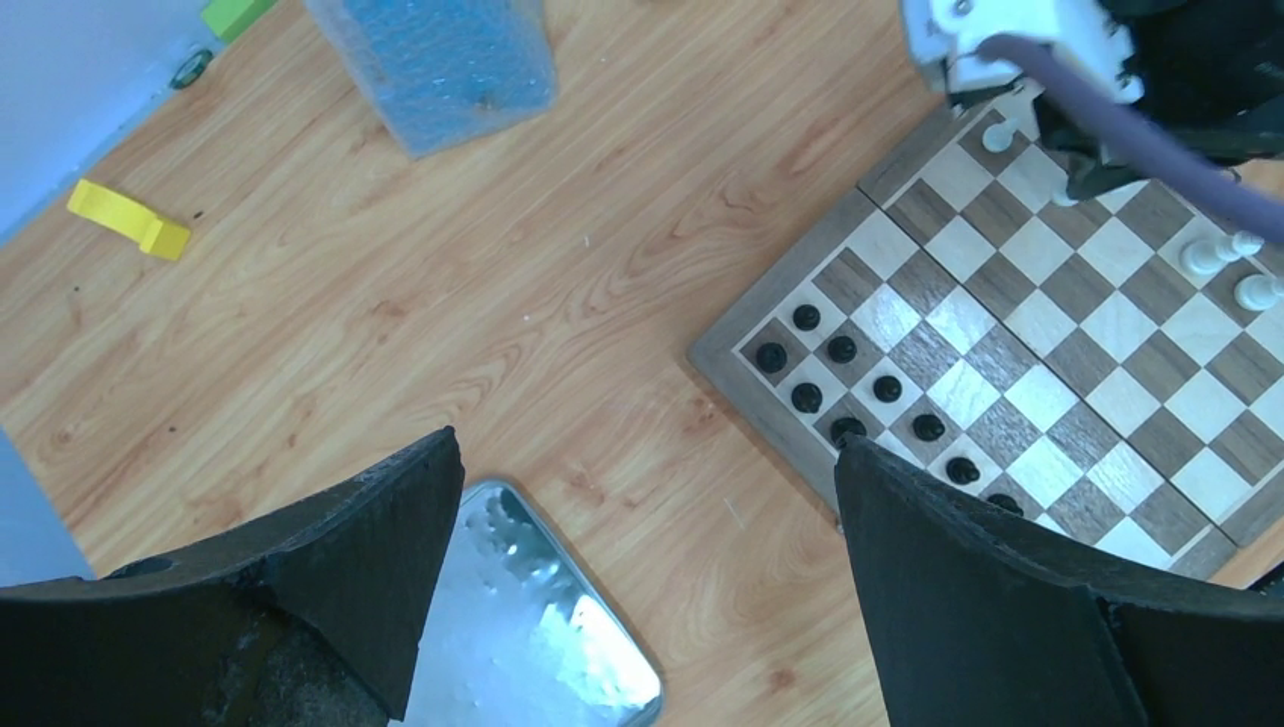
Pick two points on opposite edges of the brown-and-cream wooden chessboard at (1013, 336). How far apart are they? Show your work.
Actual size ≈ 28.6 cm
Endpoints: (861, 182), (1229, 556)
Size in the image = √((1229 − 861)² + (556 − 182)²) = 525 px
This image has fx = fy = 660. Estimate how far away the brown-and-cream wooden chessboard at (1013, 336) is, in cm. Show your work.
Depth = focal length × actual size ÷ size in the image = 660 × 28.6 ÷ 525 = 36.0 cm
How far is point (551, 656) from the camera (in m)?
0.415
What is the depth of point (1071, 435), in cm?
36.4
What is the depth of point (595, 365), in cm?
42.9
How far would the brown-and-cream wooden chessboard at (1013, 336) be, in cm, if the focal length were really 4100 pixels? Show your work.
Depth = focal length × actual size ÷ size in the image = 4100 × 28.6 ÷ 525 = 223.4 cm
